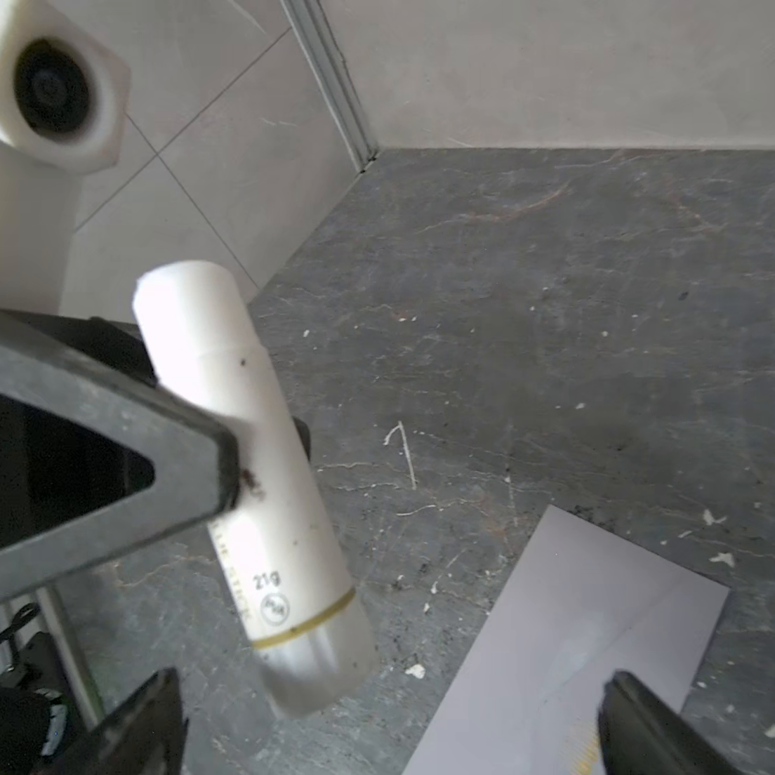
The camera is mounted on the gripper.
**Where is the white glue stick at (254, 496) relative to my fingertips, in my own frame? Report lengths in cm. Reply in plain English.**
2.8 cm to the left, 3.1 cm up and 1.9 cm forward to reach the white glue stick at (254, 496).

